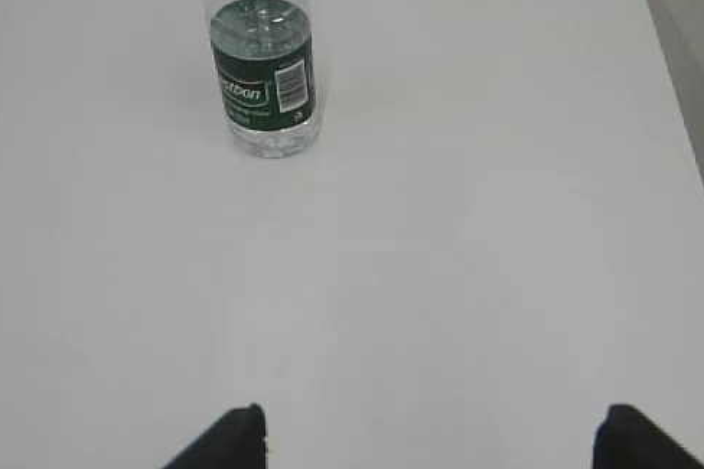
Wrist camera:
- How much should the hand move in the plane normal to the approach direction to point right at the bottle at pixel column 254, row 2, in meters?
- The gripper should go 0.087 meters to the left and 0.052 meters up.
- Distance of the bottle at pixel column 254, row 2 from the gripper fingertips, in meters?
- I estimate 0.335 meters.
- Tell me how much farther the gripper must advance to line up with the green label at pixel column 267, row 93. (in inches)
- Approx. 13.1 inches.
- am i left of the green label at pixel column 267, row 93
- Nope
